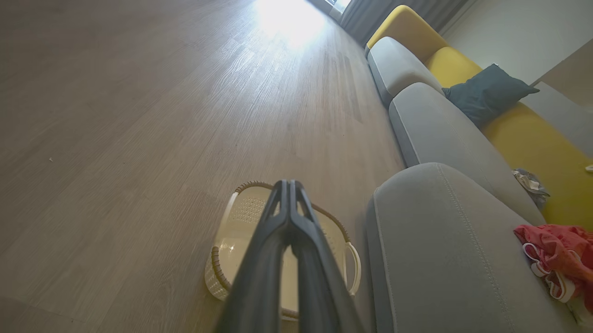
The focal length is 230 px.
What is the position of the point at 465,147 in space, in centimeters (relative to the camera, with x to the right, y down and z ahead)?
(79.0, -5.9, 102.9)

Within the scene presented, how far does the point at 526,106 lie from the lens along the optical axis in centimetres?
138.9

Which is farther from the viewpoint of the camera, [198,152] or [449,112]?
[449,112]

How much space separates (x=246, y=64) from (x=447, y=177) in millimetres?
933

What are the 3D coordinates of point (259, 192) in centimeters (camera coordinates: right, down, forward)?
(-7.7, 7.1, 49.5)

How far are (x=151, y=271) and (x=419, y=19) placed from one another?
293.7 cm

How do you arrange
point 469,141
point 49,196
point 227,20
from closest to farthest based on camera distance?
1. point 49,196
2. point 469,141
3. point 227,20

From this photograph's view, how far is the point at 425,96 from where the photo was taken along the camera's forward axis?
1.415 metres

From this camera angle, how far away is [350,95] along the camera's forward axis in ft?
5.059

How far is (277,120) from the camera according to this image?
92.4cm

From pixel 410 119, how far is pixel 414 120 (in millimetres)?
36

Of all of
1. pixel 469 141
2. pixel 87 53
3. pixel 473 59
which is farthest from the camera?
pixel 473 59

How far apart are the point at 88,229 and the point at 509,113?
84.08 inches

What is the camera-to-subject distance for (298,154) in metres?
0.860

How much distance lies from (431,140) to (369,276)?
2.799 feet

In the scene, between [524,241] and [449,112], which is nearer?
[524,241]

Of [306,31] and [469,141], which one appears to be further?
[306,31]

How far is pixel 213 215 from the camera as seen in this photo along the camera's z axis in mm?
538

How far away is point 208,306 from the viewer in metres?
0.422

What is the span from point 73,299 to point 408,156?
4.630ft

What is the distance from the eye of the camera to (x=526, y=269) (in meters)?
0.435

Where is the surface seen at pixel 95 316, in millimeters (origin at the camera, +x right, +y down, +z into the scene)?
(-309, 242, 330)

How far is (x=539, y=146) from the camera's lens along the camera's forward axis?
48.07 inches
